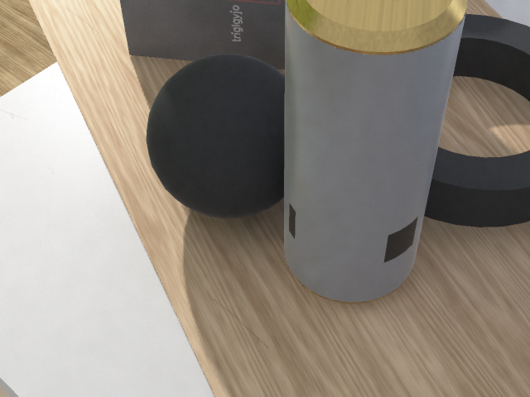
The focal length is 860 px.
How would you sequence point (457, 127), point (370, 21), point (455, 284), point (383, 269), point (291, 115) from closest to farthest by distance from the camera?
point (370, 21) < point (291, 115) < point (383, 269) < point (455, 284) < point (457, 127)

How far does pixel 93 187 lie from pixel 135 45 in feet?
0.284

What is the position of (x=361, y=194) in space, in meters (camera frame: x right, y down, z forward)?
(0.032, -0.001, 0.280)

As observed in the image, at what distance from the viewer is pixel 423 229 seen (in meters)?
0.358

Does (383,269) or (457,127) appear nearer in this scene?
(383,269)

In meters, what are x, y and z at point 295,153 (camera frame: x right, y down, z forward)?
(0.010, -0.015, 0.285)

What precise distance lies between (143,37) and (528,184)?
0.197m

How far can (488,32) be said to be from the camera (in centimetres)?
40.2

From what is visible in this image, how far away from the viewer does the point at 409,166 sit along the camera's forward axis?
0.275 meters

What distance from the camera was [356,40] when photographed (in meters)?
0.234

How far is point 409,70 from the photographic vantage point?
240 millimetres

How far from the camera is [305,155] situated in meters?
0.279

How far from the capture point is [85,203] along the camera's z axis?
14.61 inches

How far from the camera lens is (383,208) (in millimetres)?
287

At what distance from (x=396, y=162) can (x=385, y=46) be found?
0.158ft

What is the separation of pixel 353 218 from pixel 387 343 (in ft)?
0.199

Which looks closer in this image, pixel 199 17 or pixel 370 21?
pixel 370 21

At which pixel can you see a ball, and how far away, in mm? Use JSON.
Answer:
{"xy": [220, 136], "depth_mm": 314}
